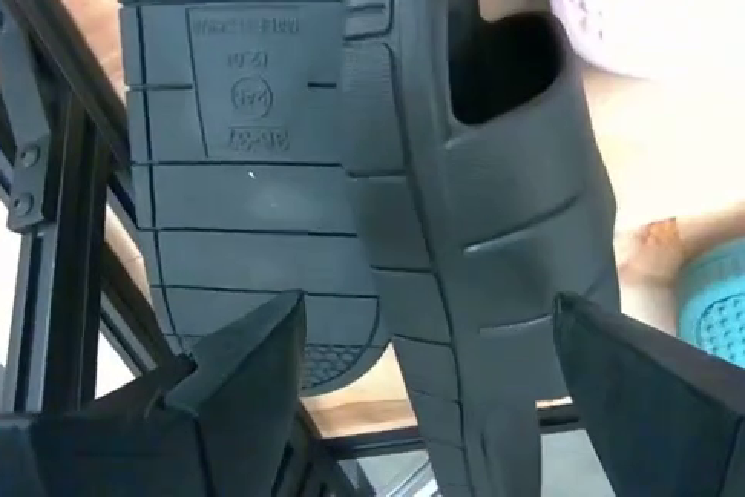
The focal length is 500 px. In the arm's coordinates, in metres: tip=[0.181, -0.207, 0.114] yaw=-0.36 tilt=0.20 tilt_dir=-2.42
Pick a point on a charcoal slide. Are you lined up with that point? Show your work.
Charcoal slide: at (482, 207)
Where the gripper would land: (436, 137)
Gap right in the picture ≈ 0.010 m
Gap up in the picture ≈ 0.020 m (measured parallel to the ground, though from here the point appears below the landing spot)
Picture right, in the arm's axes = (cos(yaw), sin(yaw)) = (cos(-0.36), sin(-0.36)) = (0.936, -0.352)
Picture up, in the arm's axes = (-sin(yaw), cos(yaw)) = (0.352, 0.936)
Move = gap right * picture right + gap up * picture up = 0.010 * (0.936, -0.352) + 0.020 * (0.352, 0.936) = (0.016, 0.015) m
Target = tip + move = (0.181, -0.207) + (0.016, 0.015) = (0.197, -0.192) m
Distance to move = sqrt(0.016^2 + 0.015^2) = 0.022 m
Lined up (within 0.02 m)? 0.022 >= 0.02, so no
